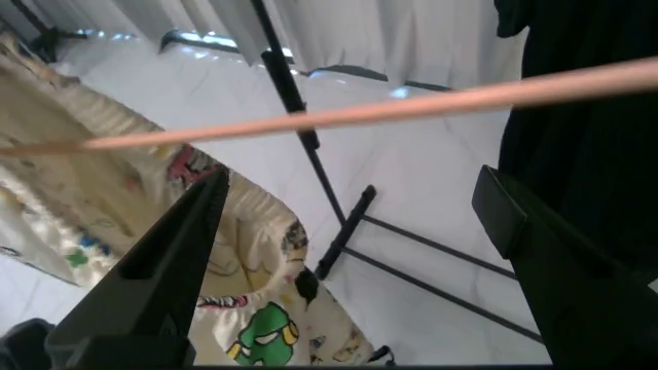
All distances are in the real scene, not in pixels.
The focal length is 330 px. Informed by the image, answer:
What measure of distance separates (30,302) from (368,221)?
4.925 ft

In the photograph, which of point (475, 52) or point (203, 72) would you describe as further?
point (203, 72)

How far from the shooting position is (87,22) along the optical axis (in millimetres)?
2829

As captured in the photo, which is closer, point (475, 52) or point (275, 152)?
point (475, 52)

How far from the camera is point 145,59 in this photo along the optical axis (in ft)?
8.114

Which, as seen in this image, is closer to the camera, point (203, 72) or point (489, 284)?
point (489, 284)

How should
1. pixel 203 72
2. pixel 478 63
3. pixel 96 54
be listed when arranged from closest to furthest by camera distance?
pixel 478 63
pixel 203 72
pixel 96 54

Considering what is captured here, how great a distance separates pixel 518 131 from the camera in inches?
22.88

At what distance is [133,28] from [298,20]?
1.406 meters

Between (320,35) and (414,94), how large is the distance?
0.586m

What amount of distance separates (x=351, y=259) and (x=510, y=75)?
0.930 meters

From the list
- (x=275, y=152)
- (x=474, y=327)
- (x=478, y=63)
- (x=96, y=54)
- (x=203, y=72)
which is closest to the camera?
(x=474, y=327)

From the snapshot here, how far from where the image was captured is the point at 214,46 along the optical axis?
2.263 metres

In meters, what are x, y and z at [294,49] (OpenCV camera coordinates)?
(-0.166, -0.706, 1.728)

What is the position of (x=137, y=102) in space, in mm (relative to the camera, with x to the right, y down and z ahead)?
(-1240, -548, 2172)

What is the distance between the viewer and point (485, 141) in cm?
130.0

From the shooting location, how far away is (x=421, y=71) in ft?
4.947

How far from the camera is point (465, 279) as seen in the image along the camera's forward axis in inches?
41.00

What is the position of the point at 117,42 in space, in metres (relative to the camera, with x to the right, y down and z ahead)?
(-1.760, -1.209, 2.782)

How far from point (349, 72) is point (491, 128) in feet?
2.552

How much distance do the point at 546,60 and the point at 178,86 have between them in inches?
84.52

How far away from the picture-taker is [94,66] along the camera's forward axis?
2663 millimetres

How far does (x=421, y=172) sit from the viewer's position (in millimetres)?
1306
